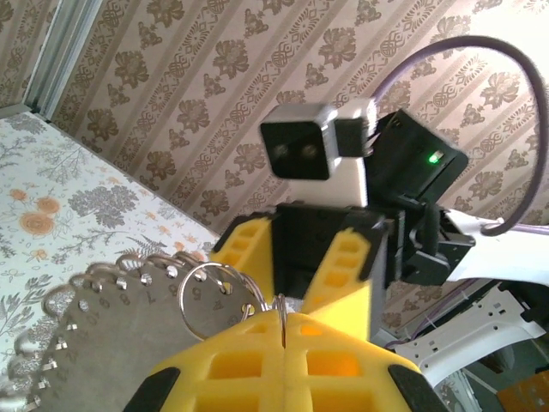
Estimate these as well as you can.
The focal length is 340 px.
measured depth of the spot at (x=97, y=164): 622 millimeters.
measured depth of the spot at (x=400, y=121): 254 millimeters.
the spot at (x=118, y=75) depth: 639 millimeters.
point-to-point distance the spot at (x=400, y=121)–the spot at (x=118, y=75): 586 millimeters.
